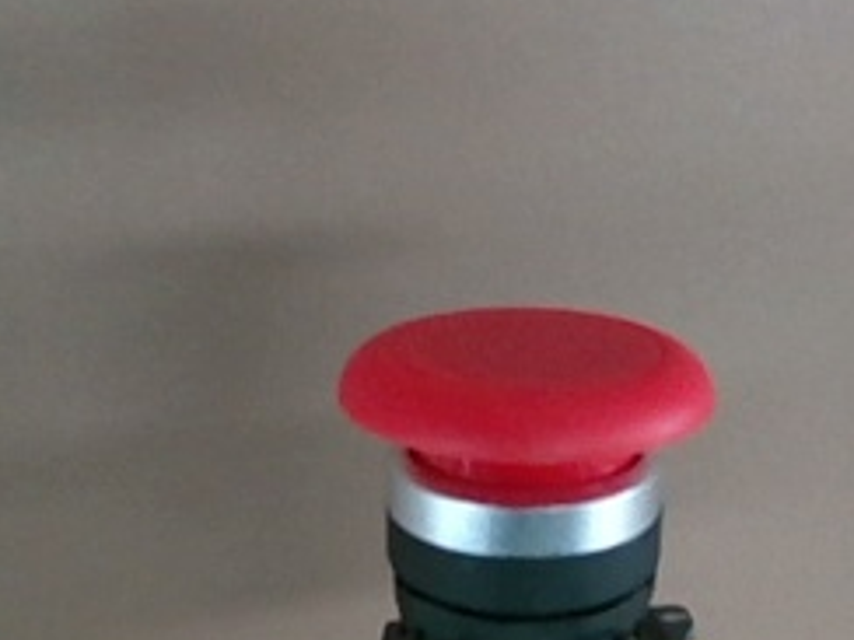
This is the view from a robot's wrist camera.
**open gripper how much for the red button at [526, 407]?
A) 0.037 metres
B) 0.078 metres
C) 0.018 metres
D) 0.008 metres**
A)

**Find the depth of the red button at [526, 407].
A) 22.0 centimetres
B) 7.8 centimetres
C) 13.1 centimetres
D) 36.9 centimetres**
C)

